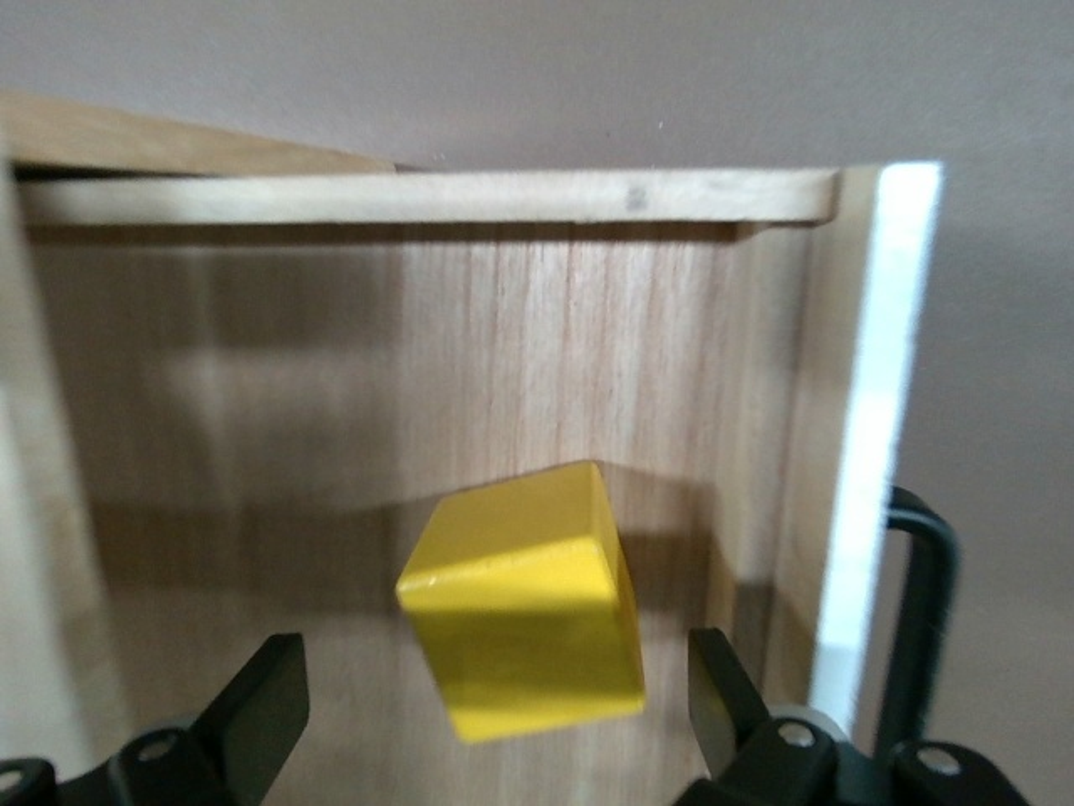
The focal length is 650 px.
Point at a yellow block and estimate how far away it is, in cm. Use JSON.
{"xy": [516, 595], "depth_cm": 15.1}
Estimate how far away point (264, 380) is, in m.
0.19
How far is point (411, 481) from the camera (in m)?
0.20
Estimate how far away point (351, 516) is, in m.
0.20
